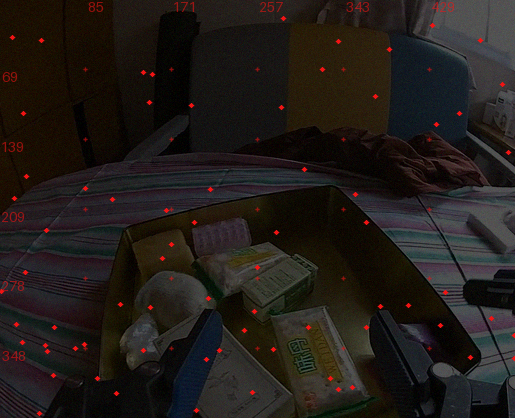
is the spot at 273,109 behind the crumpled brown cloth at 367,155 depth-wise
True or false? True
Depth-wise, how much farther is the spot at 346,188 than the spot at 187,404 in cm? 36.9 cm
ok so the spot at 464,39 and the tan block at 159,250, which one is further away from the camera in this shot The spot at 464,39
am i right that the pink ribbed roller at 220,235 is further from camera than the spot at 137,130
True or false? False
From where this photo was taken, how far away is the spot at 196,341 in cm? 9.2 cm
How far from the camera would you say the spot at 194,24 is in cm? 97.1 cm
